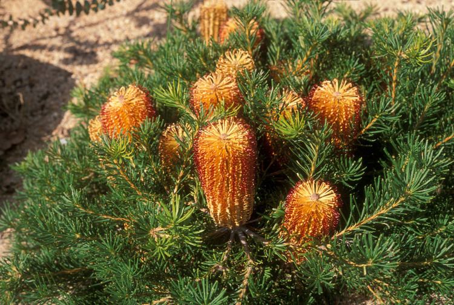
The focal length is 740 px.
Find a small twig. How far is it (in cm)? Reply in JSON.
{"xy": [101, 214], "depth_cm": 98.4}
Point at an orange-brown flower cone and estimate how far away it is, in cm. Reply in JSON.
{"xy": [227, 169], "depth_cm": 89.1}
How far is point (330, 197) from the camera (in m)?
0.89
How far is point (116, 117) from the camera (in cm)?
101.8
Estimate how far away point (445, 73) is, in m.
1.10
